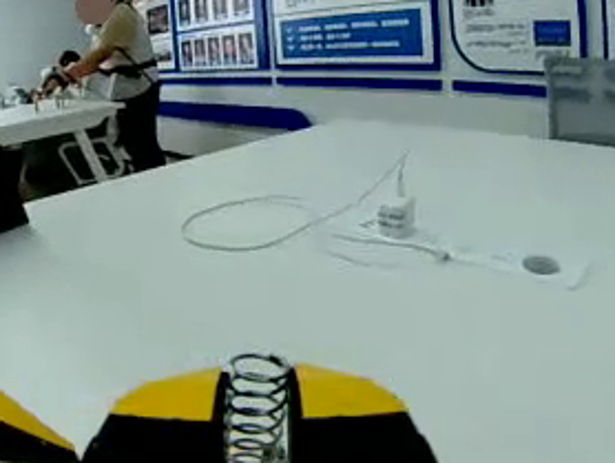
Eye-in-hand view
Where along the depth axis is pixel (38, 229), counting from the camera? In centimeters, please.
57.1 centimeters
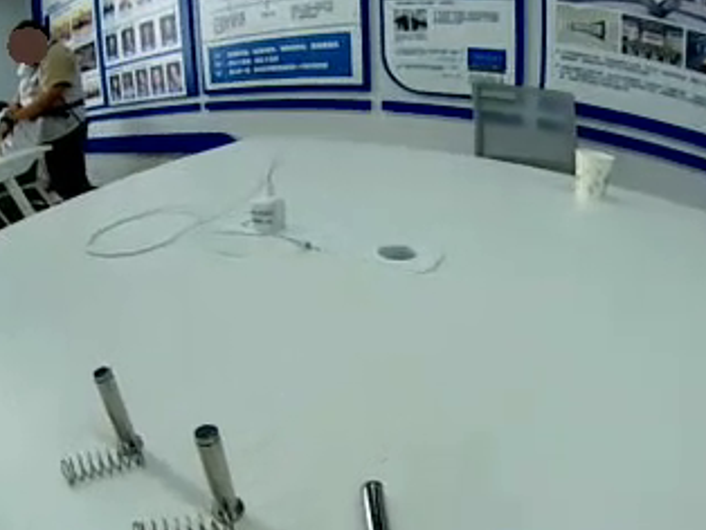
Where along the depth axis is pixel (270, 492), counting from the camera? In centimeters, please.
22.5 centimeters
